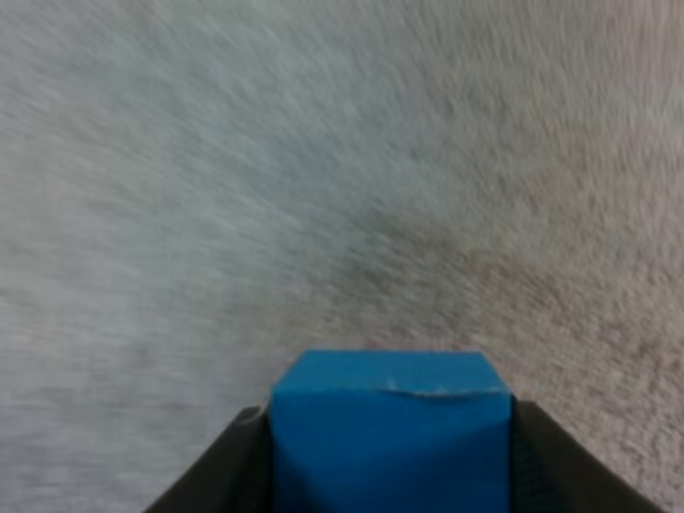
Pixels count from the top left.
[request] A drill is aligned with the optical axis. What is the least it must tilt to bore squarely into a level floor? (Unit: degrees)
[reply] 3
